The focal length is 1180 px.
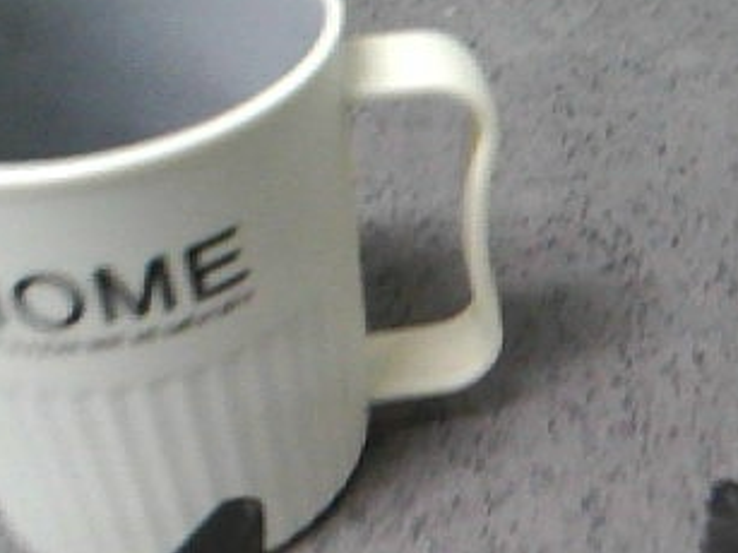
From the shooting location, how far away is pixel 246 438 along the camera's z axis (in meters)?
0.207

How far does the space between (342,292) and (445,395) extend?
5.6 cm

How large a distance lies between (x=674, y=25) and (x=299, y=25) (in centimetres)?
20.1

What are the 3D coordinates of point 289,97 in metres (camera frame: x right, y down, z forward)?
(-0.012, -0.026, 0.175)

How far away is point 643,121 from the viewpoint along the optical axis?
1.093 feet

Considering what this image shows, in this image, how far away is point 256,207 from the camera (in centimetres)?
18.0

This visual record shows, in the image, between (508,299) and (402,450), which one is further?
(508,299)

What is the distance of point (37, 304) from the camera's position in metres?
0.178

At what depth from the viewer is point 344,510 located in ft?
0.775

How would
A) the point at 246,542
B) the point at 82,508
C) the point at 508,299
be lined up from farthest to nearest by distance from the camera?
the point at 508,299, the point at 82,508, the point at 246,542

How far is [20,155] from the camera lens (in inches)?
9.30

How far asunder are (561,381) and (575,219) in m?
0.059

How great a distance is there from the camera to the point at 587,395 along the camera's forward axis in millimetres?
254

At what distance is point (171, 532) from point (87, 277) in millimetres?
61

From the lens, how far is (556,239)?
296mm

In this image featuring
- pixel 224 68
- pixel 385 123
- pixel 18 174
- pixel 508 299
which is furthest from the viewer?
pixel 385 123

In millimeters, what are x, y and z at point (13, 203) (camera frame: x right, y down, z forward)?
(-47, -10, 165)

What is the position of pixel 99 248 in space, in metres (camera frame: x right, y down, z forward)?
(-0.038, -0.004, 0.172)

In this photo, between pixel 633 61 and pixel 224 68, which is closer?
pixel 224 68

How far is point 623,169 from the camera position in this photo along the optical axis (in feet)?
1.038

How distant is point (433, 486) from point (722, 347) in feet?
0.245

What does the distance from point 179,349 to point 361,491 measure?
6.7 centimetres

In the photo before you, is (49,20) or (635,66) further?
(635,66)
